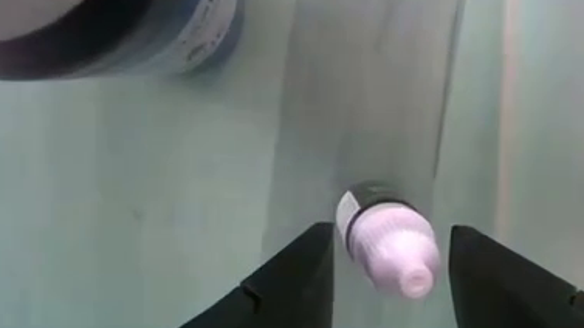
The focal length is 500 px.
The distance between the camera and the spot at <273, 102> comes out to 12.8 cm.
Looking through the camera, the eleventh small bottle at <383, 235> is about 9.3 cm away.
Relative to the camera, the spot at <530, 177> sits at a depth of 13.2 cm.
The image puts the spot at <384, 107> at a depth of 12.8 cm.
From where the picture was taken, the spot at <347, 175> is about 13.1 cm away.
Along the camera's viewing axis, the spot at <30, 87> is 12.7 cm out.
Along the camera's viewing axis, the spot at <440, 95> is 12.8 cm out.
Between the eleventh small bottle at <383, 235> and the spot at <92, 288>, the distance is 8.2 cm.
